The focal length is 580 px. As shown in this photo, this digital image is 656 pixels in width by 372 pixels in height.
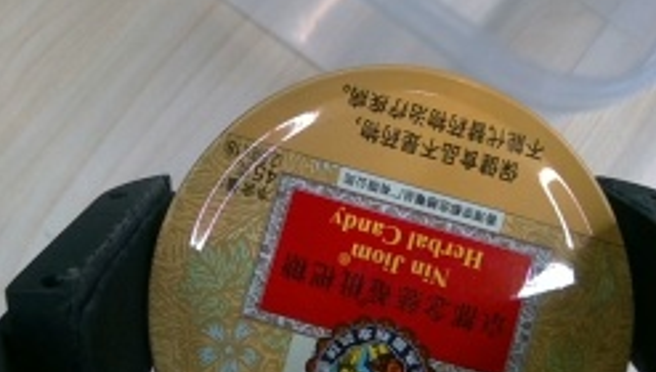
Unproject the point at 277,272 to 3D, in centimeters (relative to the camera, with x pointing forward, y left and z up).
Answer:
(8.0, 0.7, -1.2)

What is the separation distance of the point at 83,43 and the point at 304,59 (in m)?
0.094

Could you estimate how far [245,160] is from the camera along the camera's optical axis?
3.21 inches

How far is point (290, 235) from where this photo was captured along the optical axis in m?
0.081

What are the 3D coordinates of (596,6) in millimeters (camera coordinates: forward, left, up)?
(251, -118, 79)

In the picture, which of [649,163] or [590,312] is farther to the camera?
[649,163]

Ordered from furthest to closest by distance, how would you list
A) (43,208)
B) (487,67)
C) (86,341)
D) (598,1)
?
1. (598,1)
2. (43,208)
3. (487,67)
4. (86,341)

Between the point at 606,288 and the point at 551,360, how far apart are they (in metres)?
0.013

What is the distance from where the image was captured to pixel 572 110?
0.145 meters

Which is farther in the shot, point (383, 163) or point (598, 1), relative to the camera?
point (598, 1)

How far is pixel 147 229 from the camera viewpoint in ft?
0.274

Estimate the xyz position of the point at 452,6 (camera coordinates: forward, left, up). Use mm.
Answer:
(250, -54, 78)

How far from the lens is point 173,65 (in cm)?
24.3

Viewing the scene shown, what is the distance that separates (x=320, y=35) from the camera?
23.0 cm

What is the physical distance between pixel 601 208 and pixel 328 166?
3.9 cm

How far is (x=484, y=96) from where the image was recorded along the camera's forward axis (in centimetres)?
8.2

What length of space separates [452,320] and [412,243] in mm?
12

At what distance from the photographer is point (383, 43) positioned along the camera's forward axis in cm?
21.5

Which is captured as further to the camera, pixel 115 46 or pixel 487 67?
pixel 115 46

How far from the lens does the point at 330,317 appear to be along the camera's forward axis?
0.262 ft

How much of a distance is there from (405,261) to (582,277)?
0.025 m

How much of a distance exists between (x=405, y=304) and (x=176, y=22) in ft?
0.666

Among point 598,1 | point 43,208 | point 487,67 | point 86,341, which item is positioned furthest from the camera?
point 598,1
